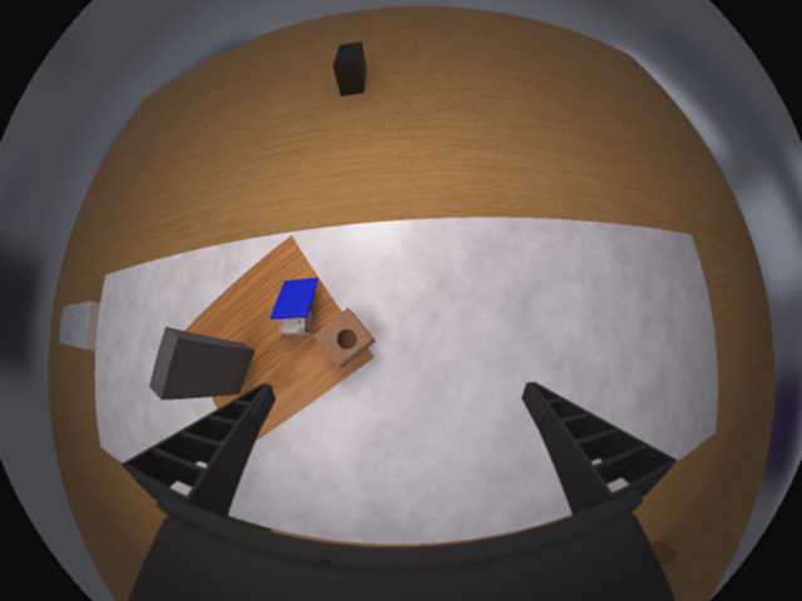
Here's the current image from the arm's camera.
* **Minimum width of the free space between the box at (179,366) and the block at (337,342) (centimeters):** 12.0
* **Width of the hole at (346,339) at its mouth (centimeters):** 2.8
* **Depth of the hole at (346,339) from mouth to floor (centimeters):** 2.2
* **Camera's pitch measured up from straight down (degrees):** 14
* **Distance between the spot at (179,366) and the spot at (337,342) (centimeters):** 21.1
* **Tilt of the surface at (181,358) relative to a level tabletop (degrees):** 90
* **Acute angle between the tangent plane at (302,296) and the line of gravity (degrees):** 60
